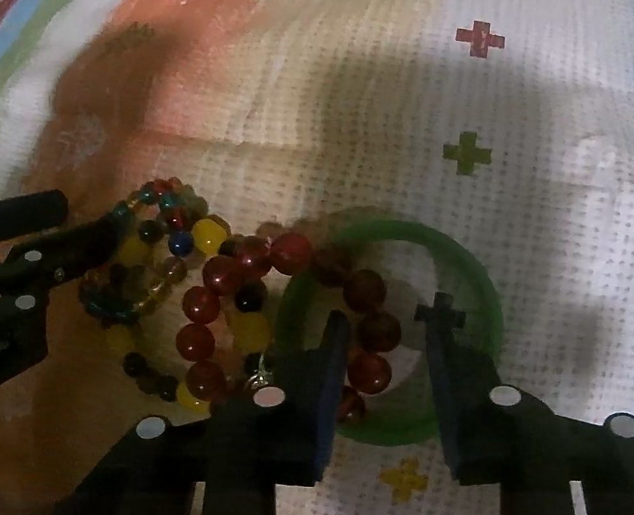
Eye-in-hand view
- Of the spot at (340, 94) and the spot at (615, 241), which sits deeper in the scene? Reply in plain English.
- The spot at (340, 94) is further.
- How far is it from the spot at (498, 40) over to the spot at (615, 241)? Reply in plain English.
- I'd say 3.7 inches.
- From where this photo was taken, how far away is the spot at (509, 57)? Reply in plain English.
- It's 5.1 inches away.
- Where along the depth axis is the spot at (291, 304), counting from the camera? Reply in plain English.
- Around 5.2 inches.
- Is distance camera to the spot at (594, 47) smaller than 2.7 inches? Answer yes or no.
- no
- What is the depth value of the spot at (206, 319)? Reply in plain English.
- It's roughly 5.1 inches from the lens.
